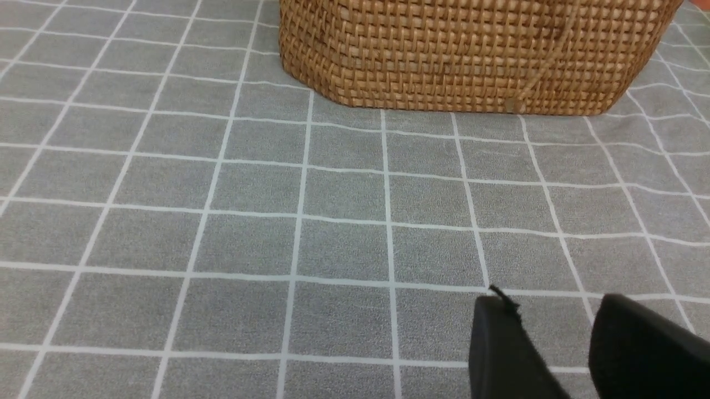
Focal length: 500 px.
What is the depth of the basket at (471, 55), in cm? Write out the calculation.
True span: about 24.2 cm
Edge pixels: (280, 57), (650, 57)
Span in pixels = 650 - 280 = 370 px
Distance = focal length * true span / span in pixels = 500 * 24.2 / 370 = 32.7 cm
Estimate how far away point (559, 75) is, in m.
0.319
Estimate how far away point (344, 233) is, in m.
0.252
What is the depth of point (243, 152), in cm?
28.3
